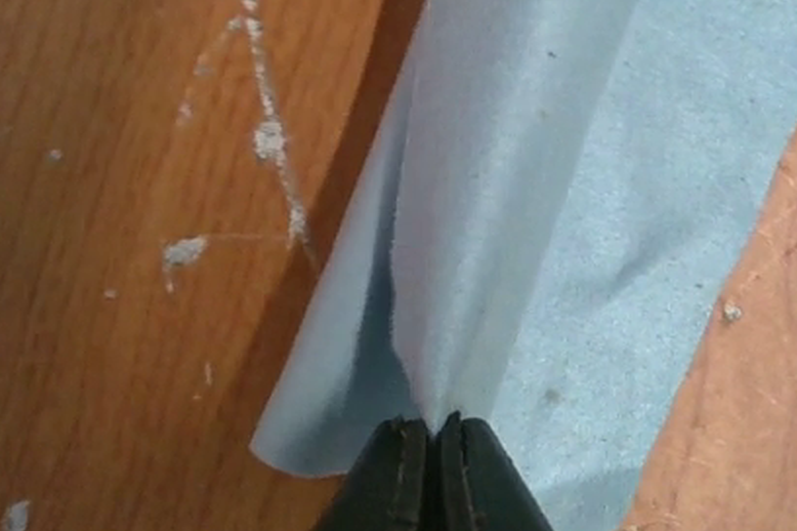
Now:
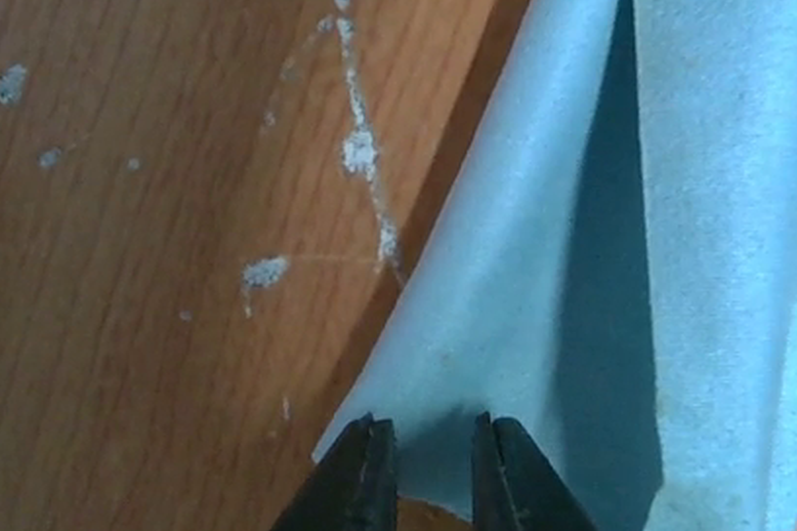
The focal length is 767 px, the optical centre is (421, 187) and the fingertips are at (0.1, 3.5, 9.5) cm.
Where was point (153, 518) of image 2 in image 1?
[85, 480]
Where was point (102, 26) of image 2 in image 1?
[20, 24]
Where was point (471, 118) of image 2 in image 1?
[373, 110]
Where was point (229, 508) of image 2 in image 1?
[158, 467]
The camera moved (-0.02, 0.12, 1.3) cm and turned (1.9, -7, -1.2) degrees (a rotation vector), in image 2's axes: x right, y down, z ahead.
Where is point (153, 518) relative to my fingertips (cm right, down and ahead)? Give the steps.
In image 1: (85, 480)
Lens distortion: small
Corrected for the turn = (85, 480) rotated by (-1.9, 7, 1.2) degrees = (182, 490)
Shift in x = 182 - 153 = 29 px
Pixels from centre = 182 - 421 = -239 px
Depth = (focal length · move right - pixels from centre · move ahead) / shift = (767 · (-0.02) - (-239) · 1.3) / 29 = (-15.34 - (-310.7)) / 29 = 295.36 / 29 = 10.2 cm
Right of the camera = (x - centre x) · depth / focal length = (153 - 421) · 10.2 / 767 = -3.6 cm
Down from the camera = (y - centre y) · depth / focal length = (518 - 187) · 10.2 / 767 = 4.4 cm
From the fingertips = (right, down, depth) - fingertips = (-3.6, 4.4, 10.2) - (0.1, 3.5, 9.5) = (-3.7, 0.9, 0.7) cm
Would closing now pinch that exact spot? maybe
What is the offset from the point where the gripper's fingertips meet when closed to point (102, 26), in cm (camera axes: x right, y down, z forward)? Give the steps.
In image 1: (20, 24)
Lens distortion: small, but there's too little parallax to triangulate reliably
Depth ≈ 10.8 cm
Right of the camera = (x - centre x) · depth / focal length = (102 - 421) · 10.8 / 767 = -4.5 cm
Down from the camera = (y - centre y) · depth / focal length = (26 - 187) · 10.8 / 767 = -2.3 cm
From the fingertips = (right, down, depth) - fingertips = (-4.5, -2.3, 10.8) - (0.1, 3.5, 9.5) = (-4.6, -5.8, 1.3) cm
Would closing now pinch that exact spot? no
